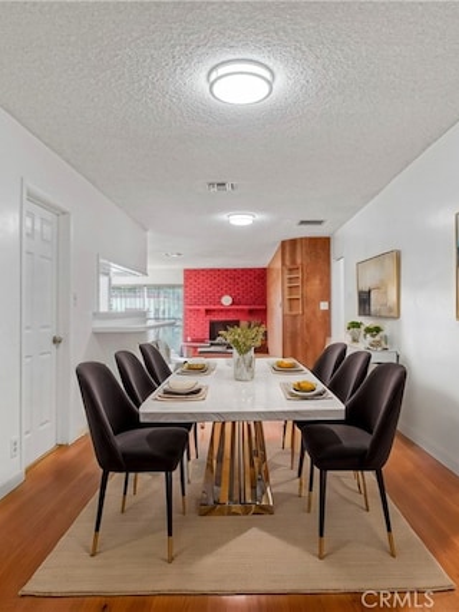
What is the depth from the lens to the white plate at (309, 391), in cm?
201.8
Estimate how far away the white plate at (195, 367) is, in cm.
299.0
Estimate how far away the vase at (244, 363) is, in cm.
257.0
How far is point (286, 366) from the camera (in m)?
2.990
